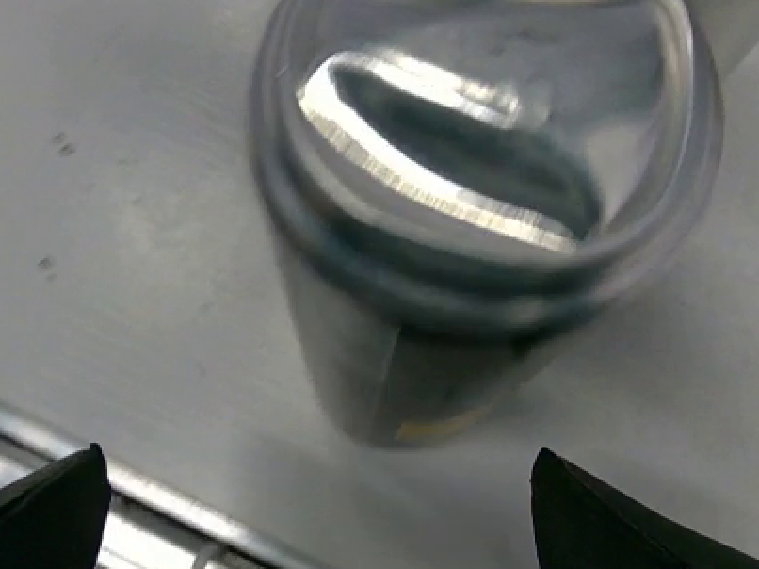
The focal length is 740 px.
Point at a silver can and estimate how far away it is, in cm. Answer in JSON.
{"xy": [488, 113], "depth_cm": 7.9}
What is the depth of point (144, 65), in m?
0.24
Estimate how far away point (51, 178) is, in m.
0.24
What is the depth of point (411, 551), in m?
0.22
